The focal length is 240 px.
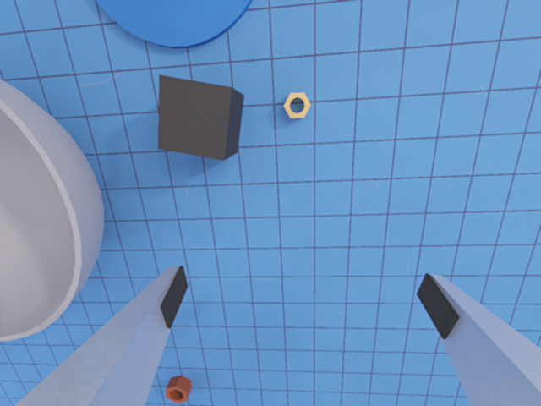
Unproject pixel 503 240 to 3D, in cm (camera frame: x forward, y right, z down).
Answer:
(15.8, 15.2, 2.5)

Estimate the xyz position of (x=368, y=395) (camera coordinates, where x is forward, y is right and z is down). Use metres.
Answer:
(0.210, 0.085, 0.166)

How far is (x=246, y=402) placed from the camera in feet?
0.733

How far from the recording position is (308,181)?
155mm

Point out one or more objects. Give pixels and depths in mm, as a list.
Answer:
- nut (303, 99): 134 mm
- block (199, 117): 115 mm

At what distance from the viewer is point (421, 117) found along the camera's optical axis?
13.9cm

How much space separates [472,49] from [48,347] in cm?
38.3

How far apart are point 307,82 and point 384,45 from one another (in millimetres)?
44

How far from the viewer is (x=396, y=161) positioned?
14.8 cm

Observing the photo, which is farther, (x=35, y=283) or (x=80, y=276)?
(x=35, y=283)

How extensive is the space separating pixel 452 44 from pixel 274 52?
9.4 cm

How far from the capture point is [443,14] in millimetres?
124

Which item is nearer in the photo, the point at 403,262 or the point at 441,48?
the point at 441,48

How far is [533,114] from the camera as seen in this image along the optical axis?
5.30 inches

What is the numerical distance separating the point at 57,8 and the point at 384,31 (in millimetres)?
179

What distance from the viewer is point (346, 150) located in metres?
0.148

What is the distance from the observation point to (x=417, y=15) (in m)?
0.124
